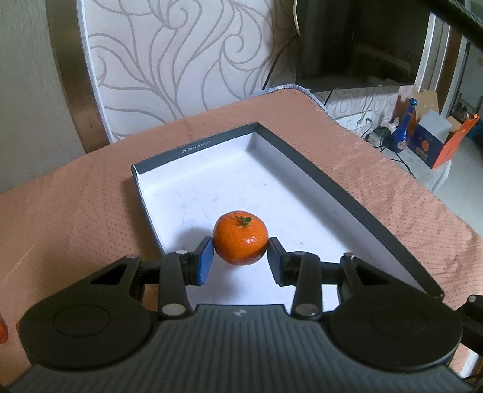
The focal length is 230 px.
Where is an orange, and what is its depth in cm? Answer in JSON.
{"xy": [240, 235], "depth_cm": 14.6}
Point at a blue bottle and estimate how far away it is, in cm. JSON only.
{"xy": [398, 142], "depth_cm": 94.7}
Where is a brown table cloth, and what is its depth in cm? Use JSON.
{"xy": [69, 223], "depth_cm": 22.0}
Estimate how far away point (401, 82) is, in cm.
77.8
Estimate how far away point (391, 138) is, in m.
0.978
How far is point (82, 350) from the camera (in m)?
0.035
